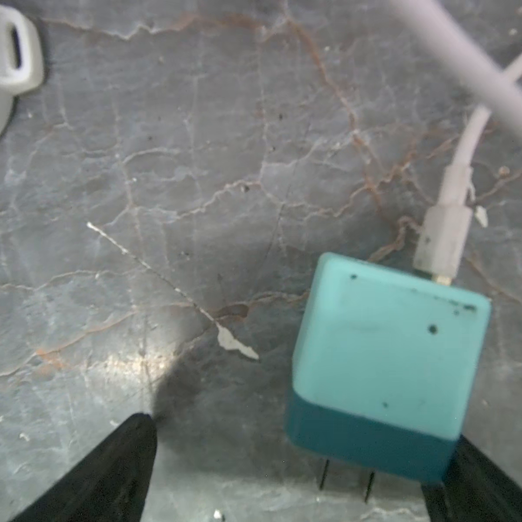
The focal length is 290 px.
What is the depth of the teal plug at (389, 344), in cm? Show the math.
Physical size ≈ 4.7 cm
Endpoints: (357, 464), (409, 274)
Apparent size = √((409 − 357)² + (464 − 274)²) = 197 px
Depth = focal length × physical size ÷ apparent size = 290 × 4.7 ÷ 197 = 6.9 cm
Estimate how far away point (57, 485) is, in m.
0.065
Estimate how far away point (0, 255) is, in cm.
9.6
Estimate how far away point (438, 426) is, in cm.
7.1
